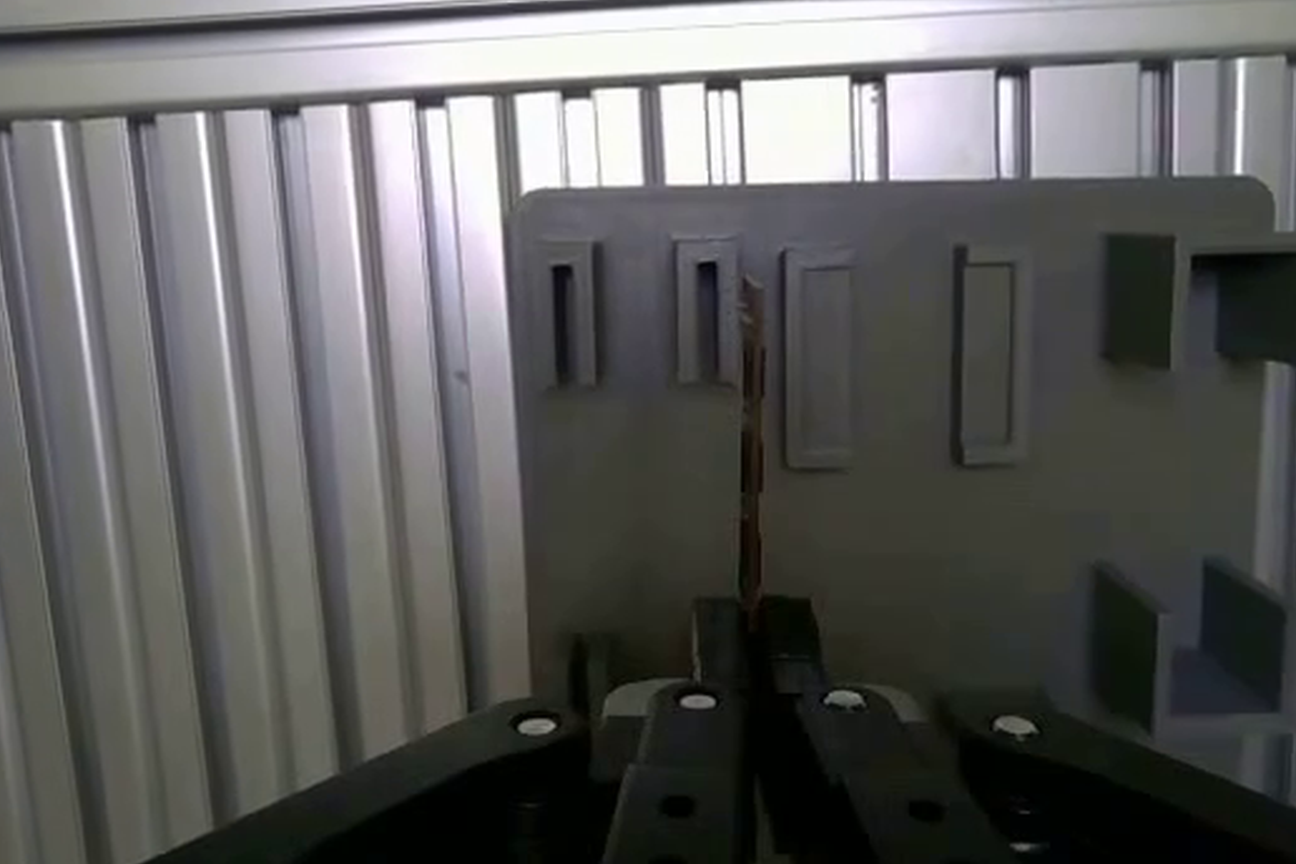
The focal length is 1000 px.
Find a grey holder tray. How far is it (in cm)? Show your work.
Position in the image: (1015, 370)
Opposite edges: (523, 466), (1256, 457)
Span in the image = √((1256 - 523)² + (466 - 457)²) = 733 px
True span ≈ 20.4 cm
Depth = focal length · true span / span in the image = 1000 · 20.4 / 733 = 27.8 cm
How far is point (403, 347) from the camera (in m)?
0.28
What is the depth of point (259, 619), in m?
0.29
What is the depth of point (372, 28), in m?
0.27
